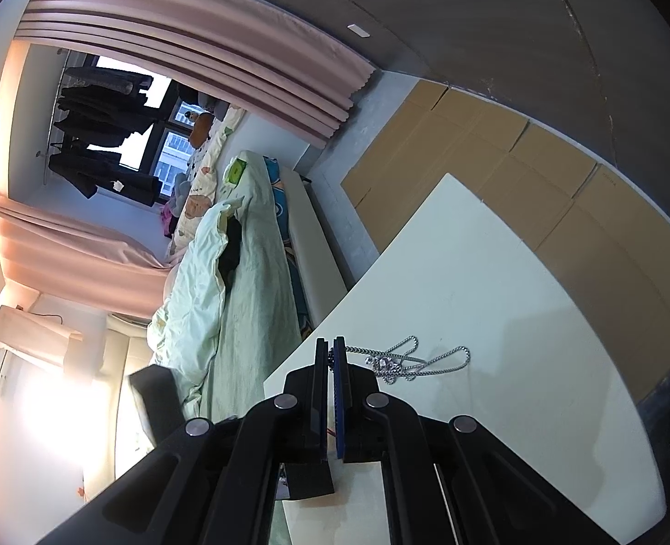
(1) How far from the camera would you say the spot at (370, 96) is, in feet? No need to be exact.
Solution: 5 feet
(2) How much distance separates the camera from the spot at (356, 73), in feet? No need to be exact.
Solution: 4 feet
(3) What depth would a depth sensor at the camera report for the spot at (402, 127), in feet? No need to be exact.
Solution: 4 feet
(4) Pick the nearer of the table near (486, 279) and the spot at (203, 176).
Solution: the table near (486, 279)
(5) From the camera's point of view, is the spot at (351, 194) more than 2.4 feet away? Answer yes or no.
Solution: yes
(6) What distance is the spot at (374, 290) from the camera at, in feet? No need to be exact.
Solution: 1 foot
(7) Check whether the distance from the camera to the spot at (455, 464) exceeds 0.3 feet. Answer yes or no.
Solution: no
